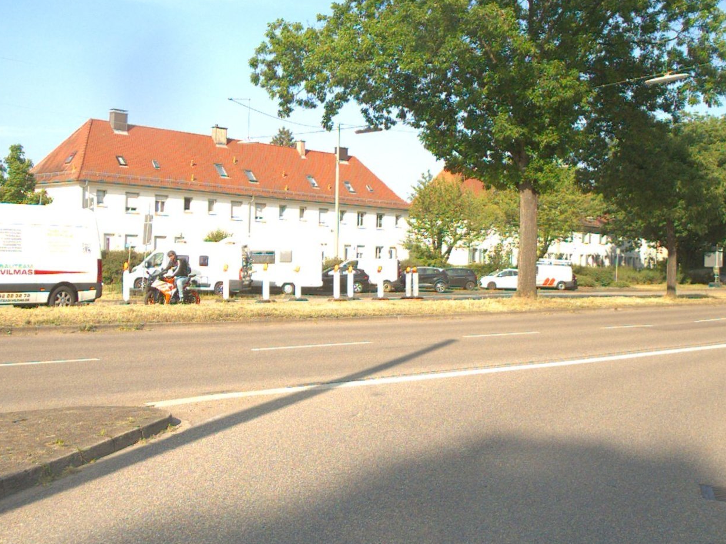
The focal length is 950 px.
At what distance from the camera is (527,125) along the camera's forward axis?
98.0 feet

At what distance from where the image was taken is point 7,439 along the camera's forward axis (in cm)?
732

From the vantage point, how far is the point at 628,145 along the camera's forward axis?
39.1 m

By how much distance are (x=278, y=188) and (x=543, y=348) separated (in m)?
61.1

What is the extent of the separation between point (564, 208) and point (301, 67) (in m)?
47.9

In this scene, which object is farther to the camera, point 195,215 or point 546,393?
point 195,215

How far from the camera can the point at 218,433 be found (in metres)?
8.39

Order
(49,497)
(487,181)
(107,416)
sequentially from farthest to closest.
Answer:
(487,181)
(107,416)
(49,497)

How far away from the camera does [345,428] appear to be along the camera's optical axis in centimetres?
902

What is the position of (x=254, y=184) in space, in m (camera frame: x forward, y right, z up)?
(76.59, -8.77, 6.75)

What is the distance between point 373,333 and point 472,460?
12777 millimetres

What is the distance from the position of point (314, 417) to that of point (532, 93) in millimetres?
22086

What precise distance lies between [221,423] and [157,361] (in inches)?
207

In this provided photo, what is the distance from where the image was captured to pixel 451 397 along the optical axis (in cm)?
1145

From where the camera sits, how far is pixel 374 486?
675 centimetres

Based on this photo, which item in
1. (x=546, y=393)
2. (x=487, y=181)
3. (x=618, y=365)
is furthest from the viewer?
(x=487, y=181)

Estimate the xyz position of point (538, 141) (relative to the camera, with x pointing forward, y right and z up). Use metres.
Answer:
(29.69, 5.43, 3.87)

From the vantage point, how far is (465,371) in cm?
1417

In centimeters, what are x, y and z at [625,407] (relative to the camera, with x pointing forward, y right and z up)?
(1147, 311, -153)

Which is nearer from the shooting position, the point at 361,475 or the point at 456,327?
the point at 361,475

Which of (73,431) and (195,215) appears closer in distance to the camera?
(73,431)

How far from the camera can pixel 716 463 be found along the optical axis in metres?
8.46

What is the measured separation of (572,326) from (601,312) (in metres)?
7.74
